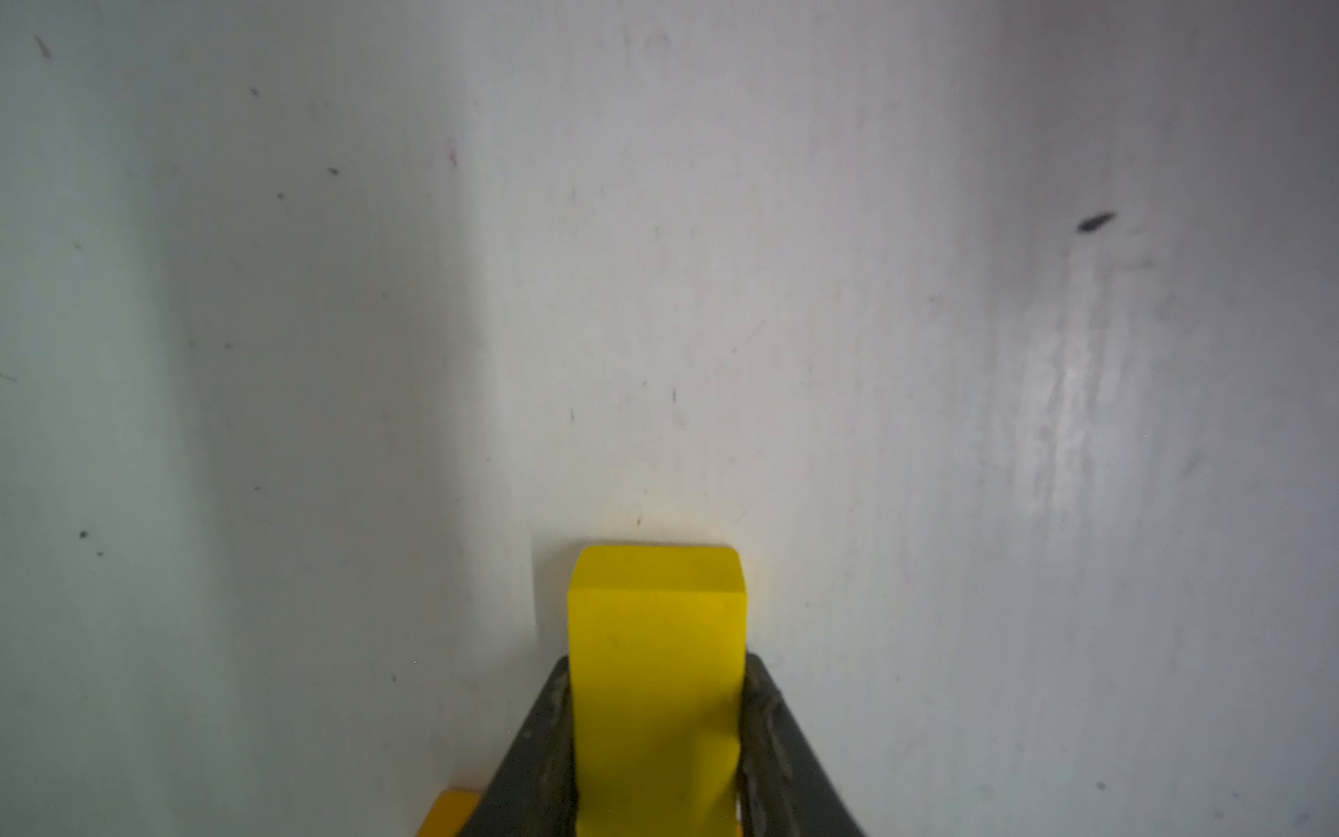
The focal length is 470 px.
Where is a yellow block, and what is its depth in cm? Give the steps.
Pixel: (657, 602)
Edge pixels: (572, 691), (741, 691)
Size in pixels = 741 - 572 = 169 px
Physical size ≈ 2.9 cm
Depth = focal length * physical size / size in pixels = 470 * 2.9 / 169 = 8.1 cm
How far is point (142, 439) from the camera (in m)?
0.100
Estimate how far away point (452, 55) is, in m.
0.076
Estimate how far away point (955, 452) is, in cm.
7.9
